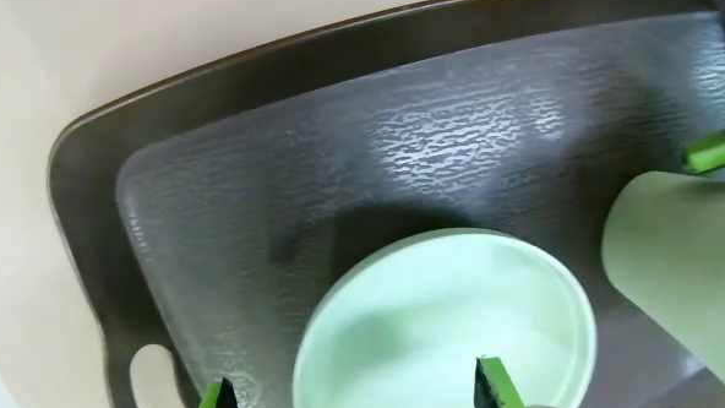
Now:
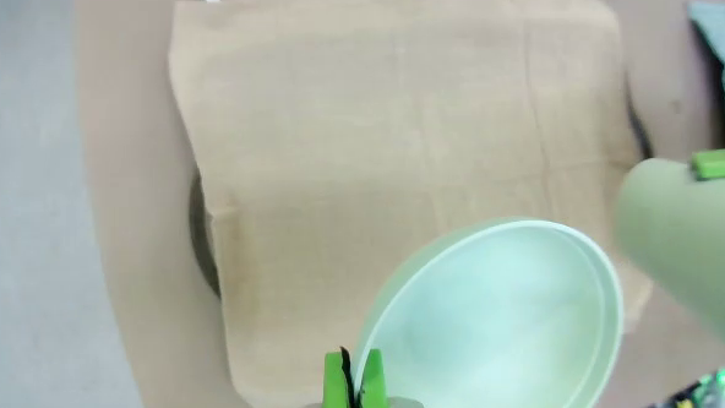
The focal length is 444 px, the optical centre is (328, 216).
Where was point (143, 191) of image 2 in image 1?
[76, 349]
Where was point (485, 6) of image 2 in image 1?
out of view
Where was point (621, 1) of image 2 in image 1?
out of view
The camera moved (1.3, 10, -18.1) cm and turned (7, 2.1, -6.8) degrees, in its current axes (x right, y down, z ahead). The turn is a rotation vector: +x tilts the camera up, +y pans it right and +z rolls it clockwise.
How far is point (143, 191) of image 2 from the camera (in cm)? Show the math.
Match in image 1: (76, 349)
Lens distortion: too large to triangulate
Estimated depth ~ 37.1 cm
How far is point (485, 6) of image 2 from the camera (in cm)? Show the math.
Match in image 1: out of view, so can't triangulate
Estimated depth ~ 38.2 cm
